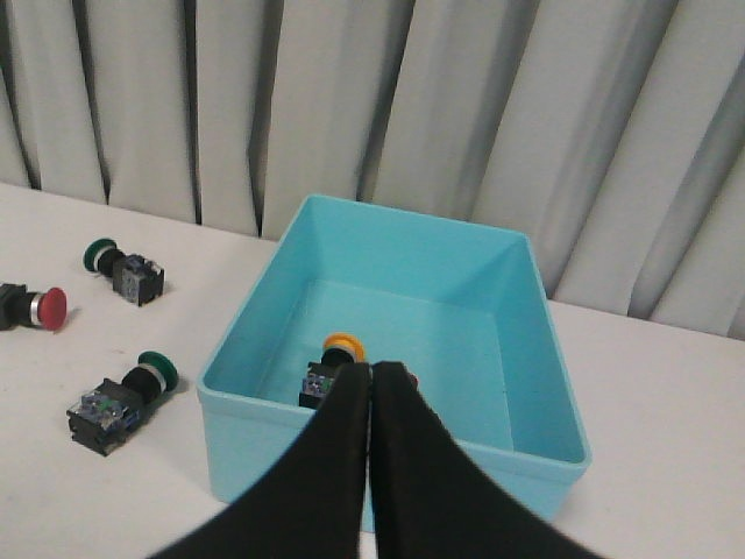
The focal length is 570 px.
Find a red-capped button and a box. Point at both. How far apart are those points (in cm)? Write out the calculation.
Red-capped button: pixel (52, 305), depth ≈ 50.4 cm
Box: pixel (440, 296), depth ≈ 63.7 cm
Gap across the image ≈ 35.5 cm
Depth gap = 63.7 - 50.4 = 13.3 cm
Total distance = √(gap across the image² + depth gap²) = √(35.5² + 13.3²) = 37.9 cm
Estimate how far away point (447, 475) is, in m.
0.074
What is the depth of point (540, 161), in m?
0.583
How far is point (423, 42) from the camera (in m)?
0.541
